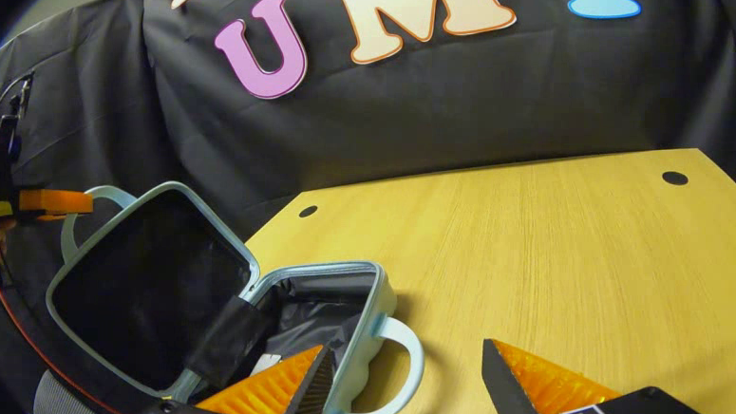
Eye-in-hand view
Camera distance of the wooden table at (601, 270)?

30.6 centimetres from the camera.

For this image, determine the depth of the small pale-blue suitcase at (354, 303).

40.4 centimetres, roughly.

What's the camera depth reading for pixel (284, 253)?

65.3 centimetres from the camera.

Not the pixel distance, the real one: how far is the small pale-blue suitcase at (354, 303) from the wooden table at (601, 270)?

It's about 34.6 centimetres.

